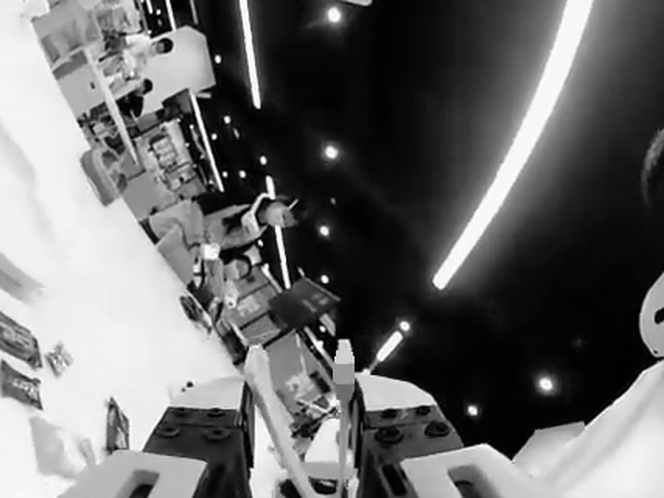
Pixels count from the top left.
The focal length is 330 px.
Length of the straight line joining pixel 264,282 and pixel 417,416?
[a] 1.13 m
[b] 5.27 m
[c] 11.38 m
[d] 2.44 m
b
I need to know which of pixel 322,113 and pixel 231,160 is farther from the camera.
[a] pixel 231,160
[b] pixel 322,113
a
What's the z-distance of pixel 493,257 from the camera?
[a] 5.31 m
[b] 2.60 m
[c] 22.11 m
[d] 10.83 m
b
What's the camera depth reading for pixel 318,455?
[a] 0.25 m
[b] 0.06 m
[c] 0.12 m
a
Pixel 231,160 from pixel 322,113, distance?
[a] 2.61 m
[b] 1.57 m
a
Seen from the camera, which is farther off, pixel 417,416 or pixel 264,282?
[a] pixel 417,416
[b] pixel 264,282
b
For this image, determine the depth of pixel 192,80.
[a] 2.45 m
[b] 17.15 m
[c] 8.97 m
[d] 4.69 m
d
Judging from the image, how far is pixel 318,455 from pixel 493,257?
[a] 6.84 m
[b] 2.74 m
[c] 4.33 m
b
